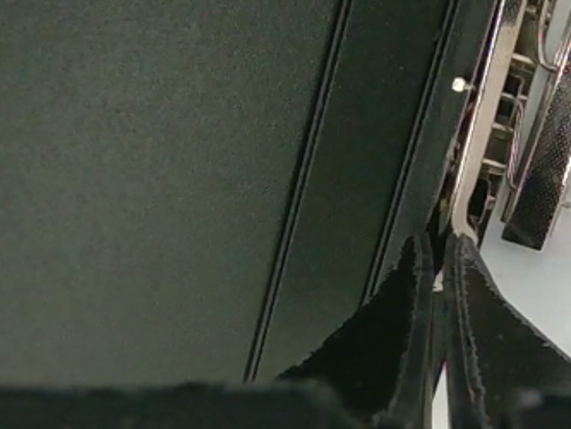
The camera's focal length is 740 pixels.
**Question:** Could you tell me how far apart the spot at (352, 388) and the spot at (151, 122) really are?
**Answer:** Around 0.096 metres.

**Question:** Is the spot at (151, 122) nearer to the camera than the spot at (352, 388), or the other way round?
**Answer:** The spot at (352, 388), I think.

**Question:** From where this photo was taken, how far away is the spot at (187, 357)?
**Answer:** I'd estimate 0.175 metres.

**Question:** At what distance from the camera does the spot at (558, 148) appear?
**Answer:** 0.142 metres from the camera.

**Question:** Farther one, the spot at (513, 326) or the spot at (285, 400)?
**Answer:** That would be the spot at (513, 326).

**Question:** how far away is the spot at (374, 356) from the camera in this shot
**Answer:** Roughly 0.087 metres from the viewpoint.

